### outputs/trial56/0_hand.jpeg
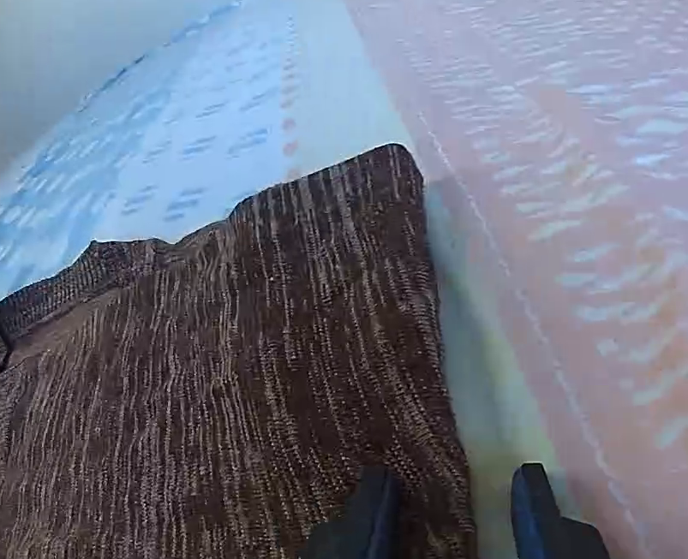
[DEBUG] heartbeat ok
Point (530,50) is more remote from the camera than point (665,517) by 7.5 in.
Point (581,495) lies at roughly 3.9 in from the camera.
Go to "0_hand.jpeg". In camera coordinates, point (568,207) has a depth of 6.5 in.
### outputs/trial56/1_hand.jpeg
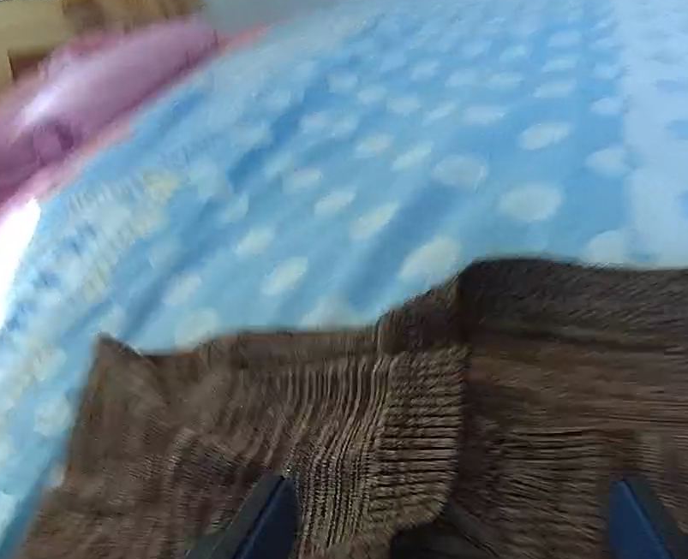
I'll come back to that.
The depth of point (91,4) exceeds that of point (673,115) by 38.9 in.
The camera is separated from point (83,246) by 18.0 in.
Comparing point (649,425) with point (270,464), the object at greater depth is point (270,464).
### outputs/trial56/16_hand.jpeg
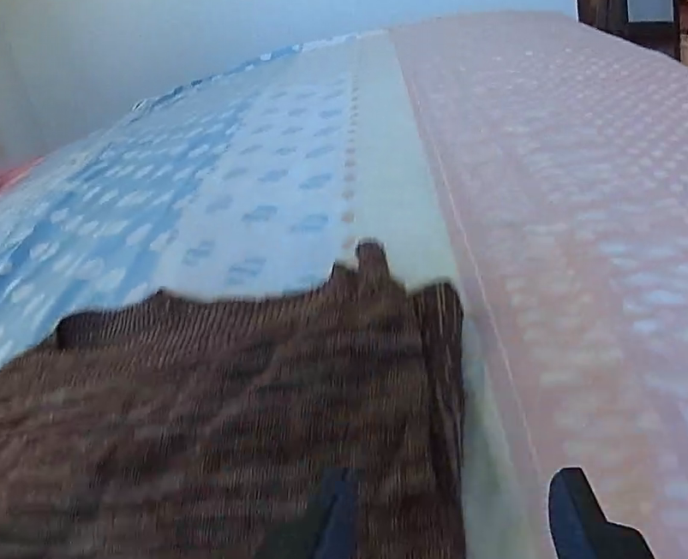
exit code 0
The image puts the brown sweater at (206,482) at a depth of 8.2 in.
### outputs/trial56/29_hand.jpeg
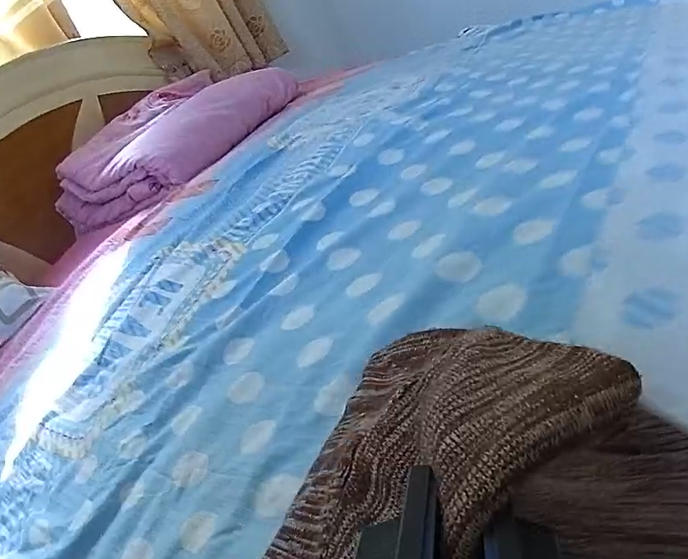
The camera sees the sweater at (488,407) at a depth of 5.2 in.
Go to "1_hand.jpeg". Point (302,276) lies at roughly 11.0 in from the camera.
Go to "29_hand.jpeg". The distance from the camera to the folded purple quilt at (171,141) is 42.6 in.
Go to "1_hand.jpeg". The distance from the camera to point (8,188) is 38.0 in.
